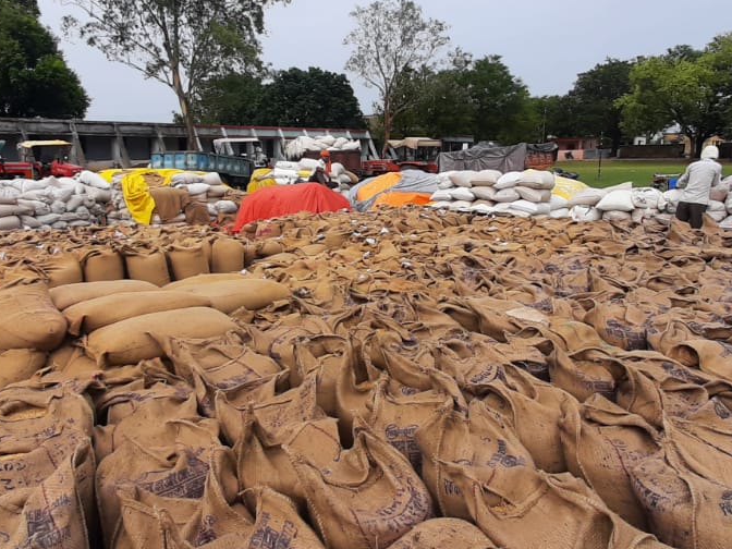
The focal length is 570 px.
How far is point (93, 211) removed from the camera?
10497 millimetres

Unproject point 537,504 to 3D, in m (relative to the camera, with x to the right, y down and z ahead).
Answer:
(0.43, 0.57, 1.46)

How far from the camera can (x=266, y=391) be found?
83.7 inches

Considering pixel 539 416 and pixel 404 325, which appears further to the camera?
pixel 404 325

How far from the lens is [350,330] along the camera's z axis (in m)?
2.69

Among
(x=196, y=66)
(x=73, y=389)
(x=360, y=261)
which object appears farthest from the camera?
(x=196, y=66)

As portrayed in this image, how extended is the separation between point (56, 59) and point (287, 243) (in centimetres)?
3538

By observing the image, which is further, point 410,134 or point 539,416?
point 410,134

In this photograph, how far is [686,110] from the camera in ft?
109

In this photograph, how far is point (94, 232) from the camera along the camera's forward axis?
6440 millimetres

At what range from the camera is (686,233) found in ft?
18.0

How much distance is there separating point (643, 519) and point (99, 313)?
8.22 feet

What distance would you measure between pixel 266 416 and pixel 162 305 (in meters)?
1.38

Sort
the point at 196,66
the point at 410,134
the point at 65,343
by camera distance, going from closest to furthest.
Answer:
1. the point at 65,343
2. the point at 196,66
3. the point at 410,134

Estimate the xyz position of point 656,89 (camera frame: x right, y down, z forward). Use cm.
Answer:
(1746, -1121, 3339)

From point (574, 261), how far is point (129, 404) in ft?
10.7

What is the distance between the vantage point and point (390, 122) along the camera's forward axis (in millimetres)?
36088

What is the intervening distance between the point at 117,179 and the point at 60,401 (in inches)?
428

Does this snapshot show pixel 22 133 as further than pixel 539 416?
Yes

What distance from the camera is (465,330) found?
2789 millimetres

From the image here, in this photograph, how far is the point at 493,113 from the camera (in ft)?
140

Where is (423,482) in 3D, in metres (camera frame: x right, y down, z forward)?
(0.17, 0.61, 1.74)

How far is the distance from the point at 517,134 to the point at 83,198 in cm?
3912
